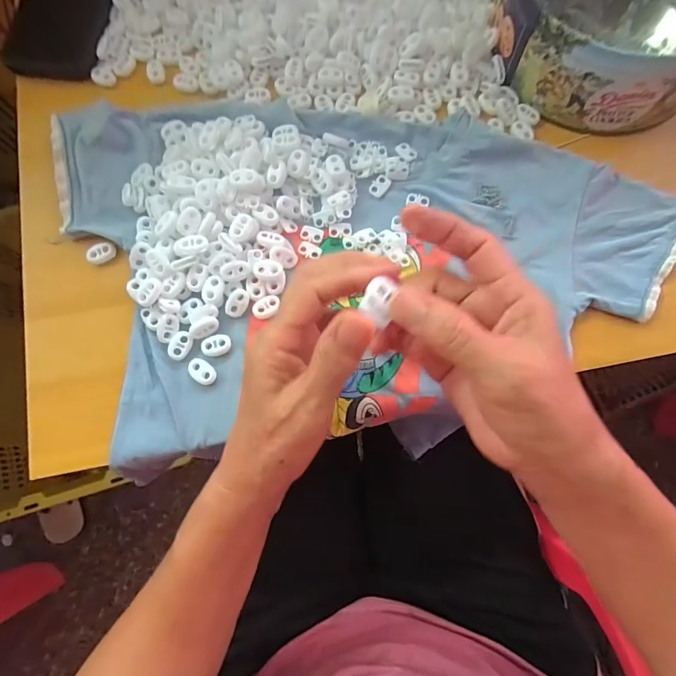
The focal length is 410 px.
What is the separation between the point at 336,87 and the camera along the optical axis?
360 mm

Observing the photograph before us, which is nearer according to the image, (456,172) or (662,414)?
(456,172)

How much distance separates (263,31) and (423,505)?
46.6cm

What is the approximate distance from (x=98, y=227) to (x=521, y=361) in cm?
32.5

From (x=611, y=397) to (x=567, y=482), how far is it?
375 millimetres

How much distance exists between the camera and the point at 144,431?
304 mm

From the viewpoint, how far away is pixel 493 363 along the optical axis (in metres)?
0.184

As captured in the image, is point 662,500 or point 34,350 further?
point 34,350

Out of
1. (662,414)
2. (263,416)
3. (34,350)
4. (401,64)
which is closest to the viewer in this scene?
(263,416)

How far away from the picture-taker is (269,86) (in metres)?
0.365

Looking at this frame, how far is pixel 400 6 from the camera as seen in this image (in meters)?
0.348

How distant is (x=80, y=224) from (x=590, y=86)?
41.3 centimetres

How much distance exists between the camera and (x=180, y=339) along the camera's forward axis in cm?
31.1

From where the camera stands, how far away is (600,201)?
13.15 inches

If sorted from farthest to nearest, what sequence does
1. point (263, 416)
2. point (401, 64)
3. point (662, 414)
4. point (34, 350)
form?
point (662, 414) > point (401, 64) > point (34, 350) > point (263, 416)

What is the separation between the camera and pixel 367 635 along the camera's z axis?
33.0 cm

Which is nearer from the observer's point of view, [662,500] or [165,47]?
[662,500]

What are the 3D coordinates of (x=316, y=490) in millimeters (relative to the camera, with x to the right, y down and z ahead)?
(-22, 151, 408)

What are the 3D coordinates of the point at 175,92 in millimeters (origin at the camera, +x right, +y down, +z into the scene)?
(-143, -216, 362)

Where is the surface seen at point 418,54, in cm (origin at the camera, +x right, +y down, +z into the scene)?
(7.0, -24.6, 35.5)

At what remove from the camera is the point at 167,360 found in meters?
0.310

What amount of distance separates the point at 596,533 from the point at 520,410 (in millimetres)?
107

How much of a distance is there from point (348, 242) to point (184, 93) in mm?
202
